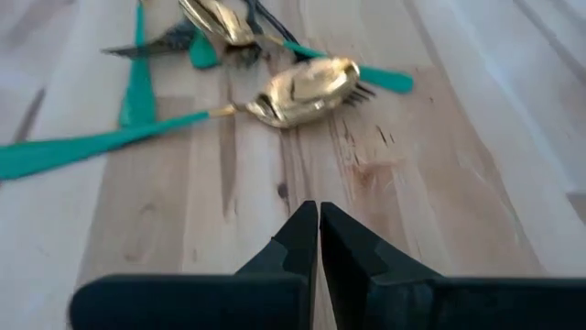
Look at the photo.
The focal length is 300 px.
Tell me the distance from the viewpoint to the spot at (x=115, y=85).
18.4 centimeters
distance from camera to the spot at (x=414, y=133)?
19.0 centimeters
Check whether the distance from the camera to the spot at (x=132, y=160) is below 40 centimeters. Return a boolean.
true
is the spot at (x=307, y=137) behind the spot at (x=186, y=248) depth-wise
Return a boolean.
true
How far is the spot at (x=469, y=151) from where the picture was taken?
18.6 centimeters
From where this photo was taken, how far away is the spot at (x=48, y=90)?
17.7 centimeters
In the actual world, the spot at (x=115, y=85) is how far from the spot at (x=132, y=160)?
5.8 centimeters
